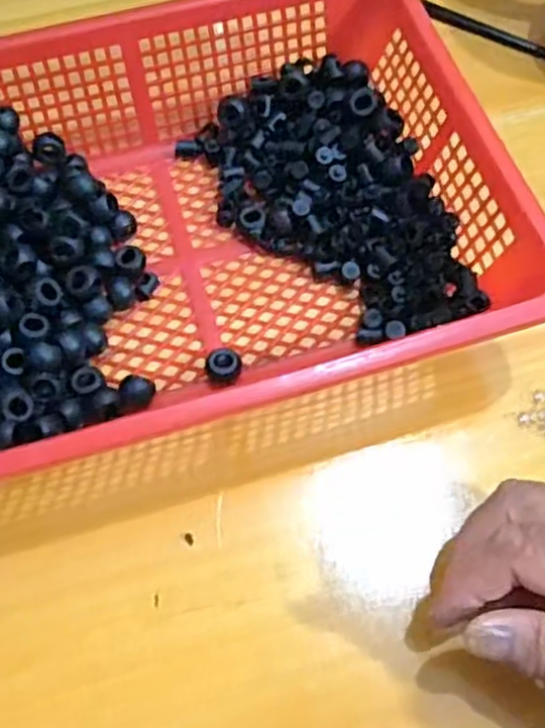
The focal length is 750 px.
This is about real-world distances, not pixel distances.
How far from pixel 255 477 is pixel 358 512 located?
0.163ft

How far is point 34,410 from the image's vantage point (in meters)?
0.342

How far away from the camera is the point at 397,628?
1.081ft

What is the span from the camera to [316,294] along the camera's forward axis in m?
0.392

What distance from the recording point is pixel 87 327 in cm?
36.9

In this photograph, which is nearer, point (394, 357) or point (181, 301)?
point (394, 357)

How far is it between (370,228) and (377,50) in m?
0.104

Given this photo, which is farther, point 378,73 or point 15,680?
point 378,73

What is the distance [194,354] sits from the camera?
0.377 m

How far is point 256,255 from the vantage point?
1.314ft

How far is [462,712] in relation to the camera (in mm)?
317

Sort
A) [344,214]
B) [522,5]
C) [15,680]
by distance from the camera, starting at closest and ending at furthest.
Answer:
[15,680] → [344,214] → [522,5]

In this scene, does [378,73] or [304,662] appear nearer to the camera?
[304,662]

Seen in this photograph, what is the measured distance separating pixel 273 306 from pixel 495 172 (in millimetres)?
127

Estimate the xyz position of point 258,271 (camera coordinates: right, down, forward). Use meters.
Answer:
(-0.007, -0.050, 0.396)

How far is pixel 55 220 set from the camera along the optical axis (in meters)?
0.367

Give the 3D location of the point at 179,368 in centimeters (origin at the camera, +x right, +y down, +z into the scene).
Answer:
(-4.7, 0.2, 37.5)

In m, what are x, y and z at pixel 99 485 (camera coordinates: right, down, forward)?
(-0.081, 0.056, 0.352)

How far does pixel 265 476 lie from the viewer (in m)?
0.356

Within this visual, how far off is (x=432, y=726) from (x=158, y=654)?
0.375 feet

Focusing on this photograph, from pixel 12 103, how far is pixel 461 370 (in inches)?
10.78

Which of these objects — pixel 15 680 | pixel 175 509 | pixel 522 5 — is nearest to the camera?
pixel 15 680

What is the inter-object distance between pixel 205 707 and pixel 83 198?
246 millimetres
